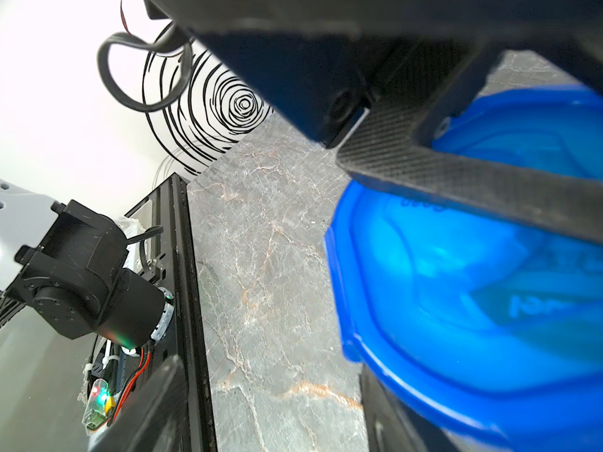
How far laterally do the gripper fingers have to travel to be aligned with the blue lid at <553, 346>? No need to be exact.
0.05 m to the right
